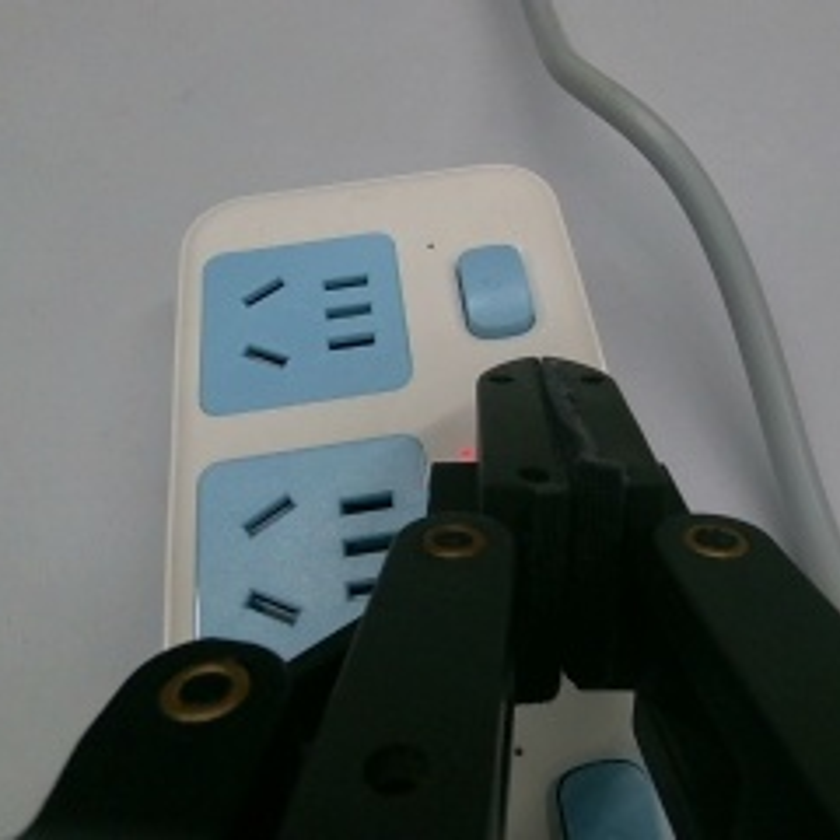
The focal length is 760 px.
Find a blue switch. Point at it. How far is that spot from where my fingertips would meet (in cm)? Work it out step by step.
Where the fingertips would meet: pixel (551, 470), depth ≈ 11.4 cm
Blue switch: pixel (498, 288), depth ≈ 12.9 cm
Forward = object depth − fingertip depth = 12.9 − 11.4 = 1.5 cm
Right of the fingertips ≈ -0.8 cm
Down from the fingertips ≈ -3.0 cm
Total distance = √(forward² + right² + down²) = √(1.5² + (-0.8)² + (-3.0)²) = 3.4 cm
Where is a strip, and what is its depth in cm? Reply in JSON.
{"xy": [274, 211], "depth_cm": 14.1}
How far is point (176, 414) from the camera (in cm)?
12.1
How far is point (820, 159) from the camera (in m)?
0.182
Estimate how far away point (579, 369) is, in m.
0.101
